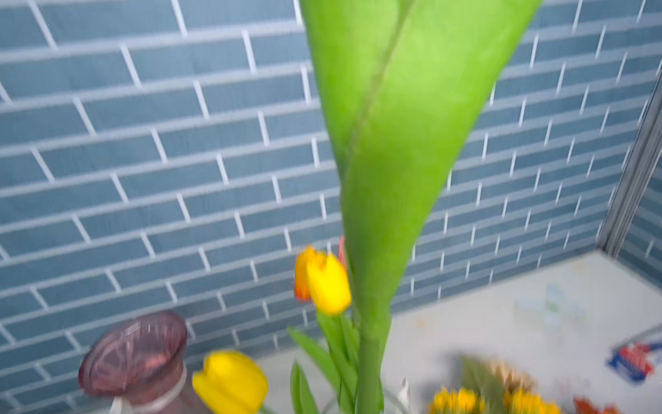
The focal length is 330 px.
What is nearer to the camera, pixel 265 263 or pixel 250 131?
pixel 250 131

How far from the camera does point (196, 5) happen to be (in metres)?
0.38

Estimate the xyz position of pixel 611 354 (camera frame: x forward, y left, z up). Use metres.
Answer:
(0.466, -0.446, -0.219)

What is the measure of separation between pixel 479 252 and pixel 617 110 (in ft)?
1.11

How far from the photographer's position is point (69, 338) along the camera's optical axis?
0.53 m

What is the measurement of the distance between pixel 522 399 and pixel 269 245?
0.40 meters

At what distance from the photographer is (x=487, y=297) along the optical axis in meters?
0.60

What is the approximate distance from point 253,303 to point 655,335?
0.67 m

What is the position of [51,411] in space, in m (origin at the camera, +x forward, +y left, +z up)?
(0.558, 0.447, -0.309)

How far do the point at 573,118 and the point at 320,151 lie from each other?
0.45 m

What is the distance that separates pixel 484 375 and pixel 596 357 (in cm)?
23.3

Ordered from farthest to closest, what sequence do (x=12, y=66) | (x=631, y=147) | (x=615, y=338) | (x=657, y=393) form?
(x=631, y=147) → (x=615, y=338) → (x=657, y=393) → (x=12, y=66)

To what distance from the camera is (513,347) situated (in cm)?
50.4

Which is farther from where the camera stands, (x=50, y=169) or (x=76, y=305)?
(x=76, y=305)

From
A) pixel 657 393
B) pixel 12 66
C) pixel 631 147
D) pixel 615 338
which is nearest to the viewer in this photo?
pixel 12 66

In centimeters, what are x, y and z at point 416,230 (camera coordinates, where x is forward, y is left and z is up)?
(6.2, -1.7, -0.4)

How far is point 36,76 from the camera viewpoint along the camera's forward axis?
390 mm

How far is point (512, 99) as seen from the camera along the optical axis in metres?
0.51

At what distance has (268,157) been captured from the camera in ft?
1.54

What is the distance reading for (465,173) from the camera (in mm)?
548

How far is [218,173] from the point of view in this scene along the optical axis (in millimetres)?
467

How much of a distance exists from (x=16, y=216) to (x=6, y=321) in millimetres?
167
